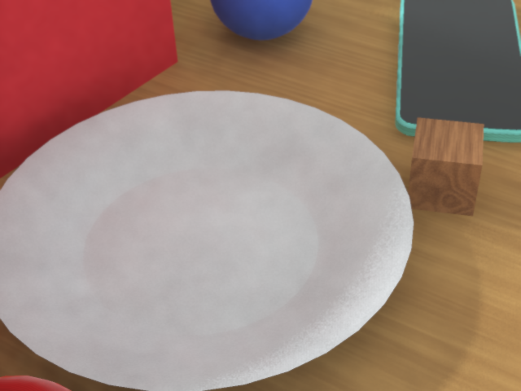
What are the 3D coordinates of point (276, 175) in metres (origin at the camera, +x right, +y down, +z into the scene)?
(0.008, -0.010, 0.415)

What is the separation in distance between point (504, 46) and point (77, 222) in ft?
0.90

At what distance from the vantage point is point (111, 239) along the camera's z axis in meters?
0.39

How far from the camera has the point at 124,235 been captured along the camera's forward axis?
1.273 feet

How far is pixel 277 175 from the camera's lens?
1.361ft

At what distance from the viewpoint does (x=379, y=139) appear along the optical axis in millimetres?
442

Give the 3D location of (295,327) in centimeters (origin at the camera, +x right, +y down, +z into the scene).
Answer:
(1.4, 5.4, 33.4)

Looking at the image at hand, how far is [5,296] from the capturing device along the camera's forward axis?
0.34 m

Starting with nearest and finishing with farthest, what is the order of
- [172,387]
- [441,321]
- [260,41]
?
[172,387]
[441,321]
[260,41]

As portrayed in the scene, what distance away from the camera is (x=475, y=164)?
0.38 meters

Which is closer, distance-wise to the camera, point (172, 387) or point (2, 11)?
point (172, 387)

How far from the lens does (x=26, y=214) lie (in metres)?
0.38

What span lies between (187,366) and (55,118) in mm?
188

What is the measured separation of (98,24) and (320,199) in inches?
6.18

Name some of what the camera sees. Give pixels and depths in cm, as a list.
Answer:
- block [446,166]: 37.9 cm

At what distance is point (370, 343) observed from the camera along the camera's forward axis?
0.34 meters

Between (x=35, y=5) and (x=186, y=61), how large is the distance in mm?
124
